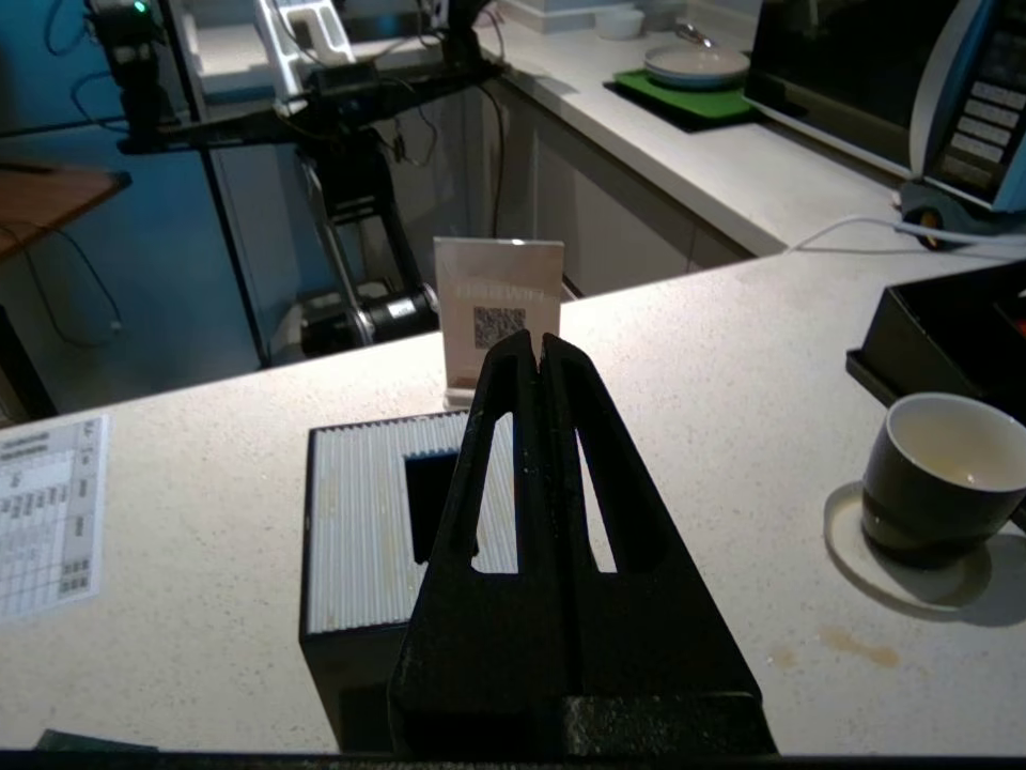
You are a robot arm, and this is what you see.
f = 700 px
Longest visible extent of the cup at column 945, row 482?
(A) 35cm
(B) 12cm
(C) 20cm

B

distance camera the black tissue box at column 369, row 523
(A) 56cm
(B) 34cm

B

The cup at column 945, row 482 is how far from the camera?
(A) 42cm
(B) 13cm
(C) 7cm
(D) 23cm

A

